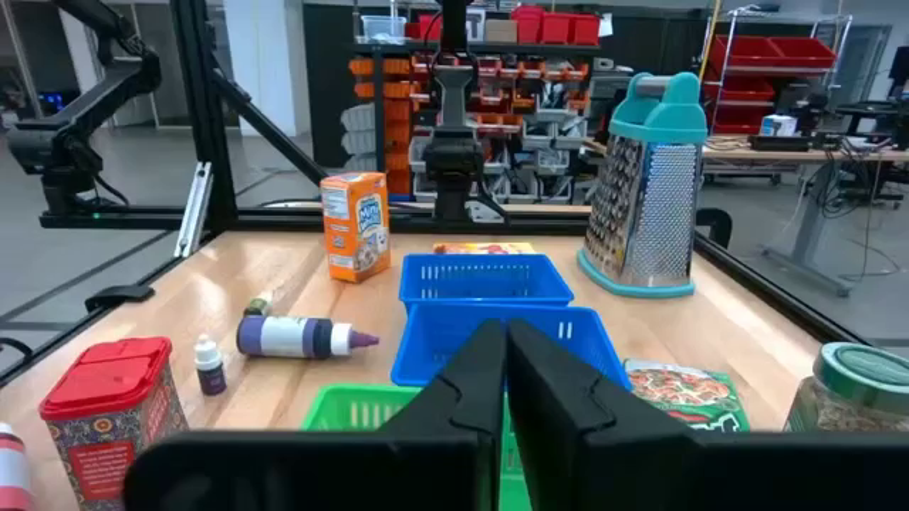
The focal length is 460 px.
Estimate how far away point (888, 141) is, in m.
2.463
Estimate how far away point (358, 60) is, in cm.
257.9
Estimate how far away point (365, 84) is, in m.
2.643
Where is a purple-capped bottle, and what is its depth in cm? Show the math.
Location: (301, 338)
Edge pixels: (237, 335), (378, 340)
Span in pixels = sqrt((378 - 237)^2 + (340 - 335)^2) = 141 px
Real span: about 11.9 cm
Depth = focal length * real span / span in pixels = 460 * 11.9 / 141 = 38.8 cm
